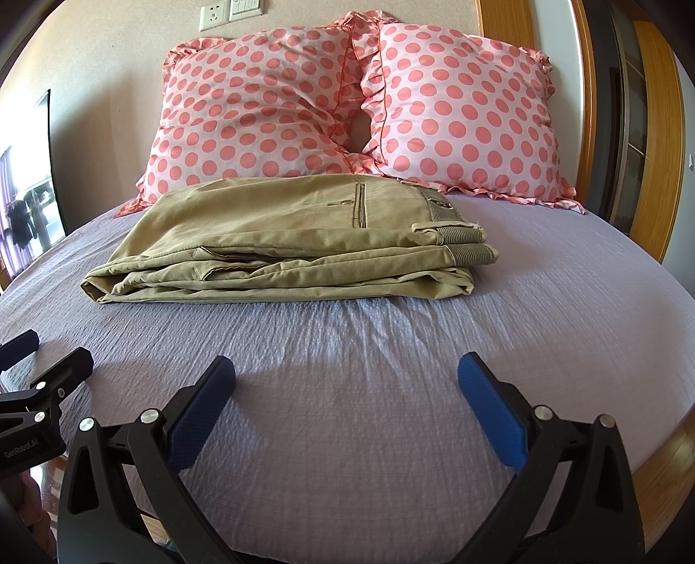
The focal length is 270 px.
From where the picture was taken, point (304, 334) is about 13.9 cm away.
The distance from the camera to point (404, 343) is 13.2 cm.
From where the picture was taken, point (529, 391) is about 10.0 cm away.
